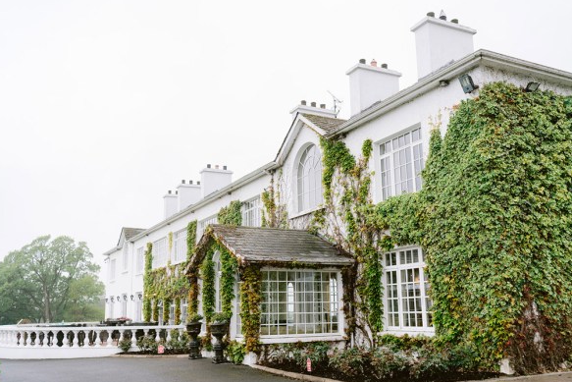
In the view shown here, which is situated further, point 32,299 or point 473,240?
point 32,299

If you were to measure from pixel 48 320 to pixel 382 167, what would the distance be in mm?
62887

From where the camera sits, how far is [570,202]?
11.3 m

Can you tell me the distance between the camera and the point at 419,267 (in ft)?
41.7

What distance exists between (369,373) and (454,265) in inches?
113

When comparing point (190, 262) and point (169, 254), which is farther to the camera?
point (169, 254)

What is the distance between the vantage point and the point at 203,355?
17.1 m

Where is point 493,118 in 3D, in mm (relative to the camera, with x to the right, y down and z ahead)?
(4319, -1515, 11079)

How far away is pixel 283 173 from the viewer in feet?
61.7

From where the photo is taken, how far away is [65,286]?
69.0m

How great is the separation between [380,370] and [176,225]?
2059 centimetres

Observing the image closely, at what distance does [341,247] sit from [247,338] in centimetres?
372

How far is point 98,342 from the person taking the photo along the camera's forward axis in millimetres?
19538

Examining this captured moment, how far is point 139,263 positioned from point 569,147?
28216mm

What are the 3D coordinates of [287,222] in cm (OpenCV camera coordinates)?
(7, 108, 1826)

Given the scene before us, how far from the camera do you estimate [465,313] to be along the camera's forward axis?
11.0m

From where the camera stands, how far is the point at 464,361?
34.7ft

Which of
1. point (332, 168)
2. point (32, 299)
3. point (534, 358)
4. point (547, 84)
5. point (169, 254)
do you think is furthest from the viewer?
point (32, 299)

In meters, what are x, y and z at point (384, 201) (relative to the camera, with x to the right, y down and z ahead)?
(2.53, 0.28, 13.67)

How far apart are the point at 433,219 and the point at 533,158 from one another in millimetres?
2422

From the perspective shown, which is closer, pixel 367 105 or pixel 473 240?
pixel 473 240

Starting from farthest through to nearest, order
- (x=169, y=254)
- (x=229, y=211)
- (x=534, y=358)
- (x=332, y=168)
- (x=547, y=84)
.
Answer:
1. (x=169, y=254)
2. (x=229, y=211)
3. (x=332, y=168)
4. (x=547, y=84)
5. (x=534, y=358)

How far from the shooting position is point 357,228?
14691 millimetres
